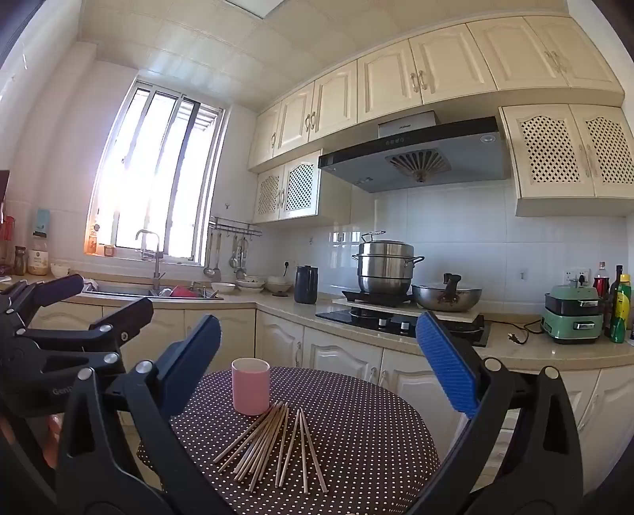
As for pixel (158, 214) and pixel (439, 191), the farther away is pixel (158, 214).
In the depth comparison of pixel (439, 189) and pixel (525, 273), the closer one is pixel (525, 273).
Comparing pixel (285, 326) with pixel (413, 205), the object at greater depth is pixel (413, 205).
